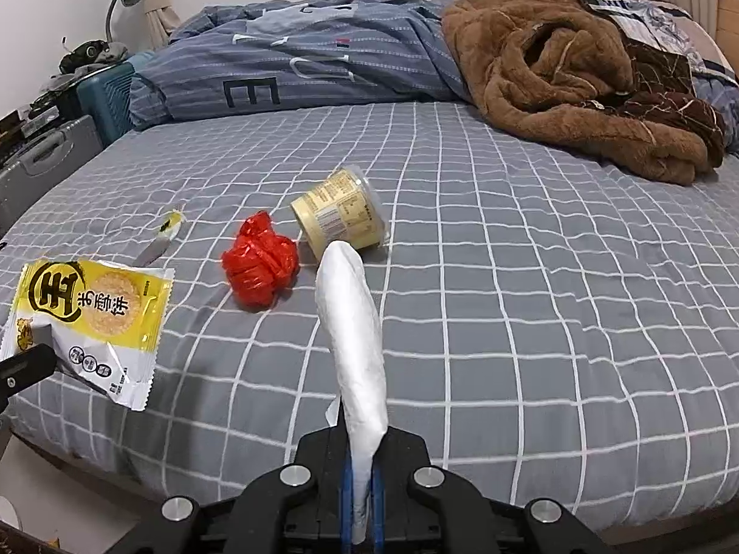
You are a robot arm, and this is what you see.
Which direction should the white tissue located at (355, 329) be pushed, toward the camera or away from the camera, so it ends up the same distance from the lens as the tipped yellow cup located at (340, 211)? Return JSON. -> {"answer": "away from the camera"}
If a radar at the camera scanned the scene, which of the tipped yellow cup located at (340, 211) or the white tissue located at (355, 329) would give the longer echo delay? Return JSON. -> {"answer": "the tipped yellow cup"}
